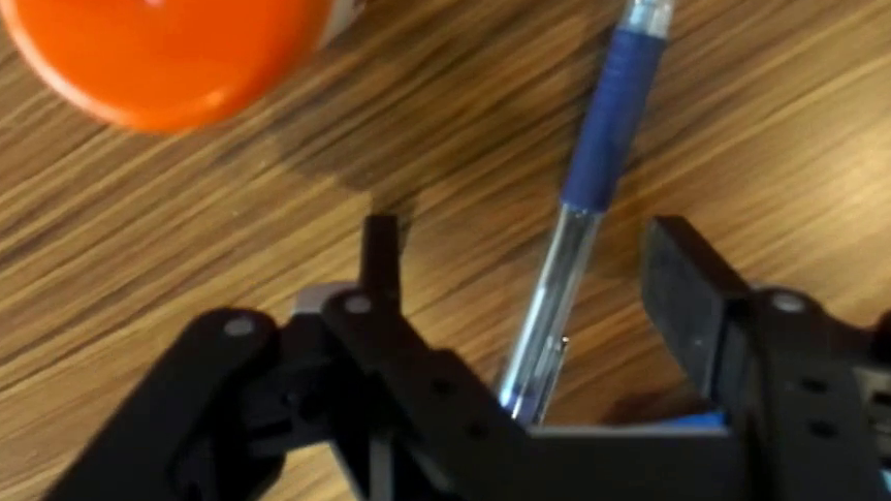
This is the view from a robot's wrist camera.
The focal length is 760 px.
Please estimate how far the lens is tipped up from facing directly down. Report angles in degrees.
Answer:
21 deg
